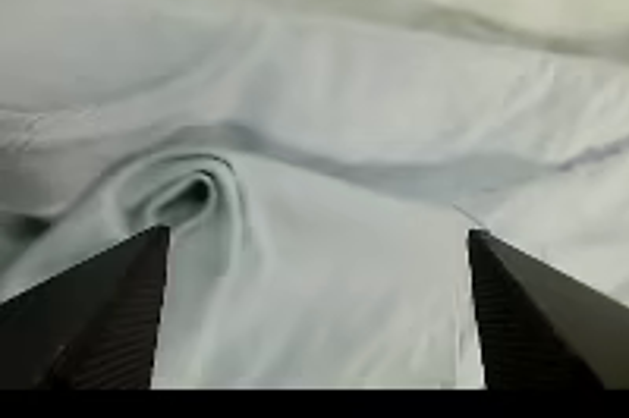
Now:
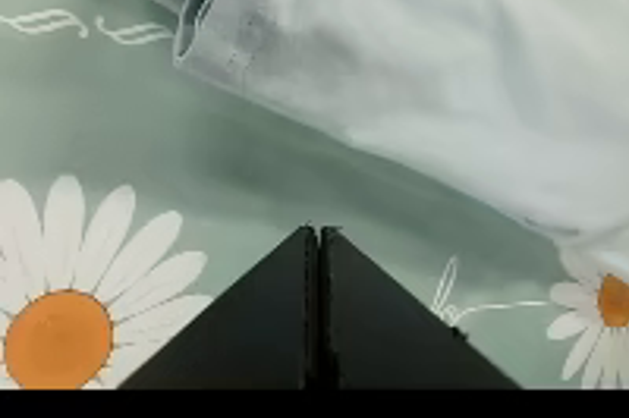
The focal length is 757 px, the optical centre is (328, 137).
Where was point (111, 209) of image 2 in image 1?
out of view
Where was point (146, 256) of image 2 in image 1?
out of view
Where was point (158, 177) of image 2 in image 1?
out of view
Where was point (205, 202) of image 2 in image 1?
out of view
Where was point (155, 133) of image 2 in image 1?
out of view
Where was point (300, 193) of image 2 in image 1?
out of view
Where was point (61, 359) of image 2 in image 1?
out of view
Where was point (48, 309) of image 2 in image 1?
out of view
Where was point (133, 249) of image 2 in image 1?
out of view
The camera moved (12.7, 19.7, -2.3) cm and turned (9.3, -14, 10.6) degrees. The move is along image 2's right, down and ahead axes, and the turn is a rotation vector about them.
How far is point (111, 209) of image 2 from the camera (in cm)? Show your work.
Same point in image 1: out of view, so can't triangulate
Estimated depth: about 27.5 cm
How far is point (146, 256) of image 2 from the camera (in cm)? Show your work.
Same point in image 1: out of view, so can't triangulate
Estimated depth: about 28.2 cm
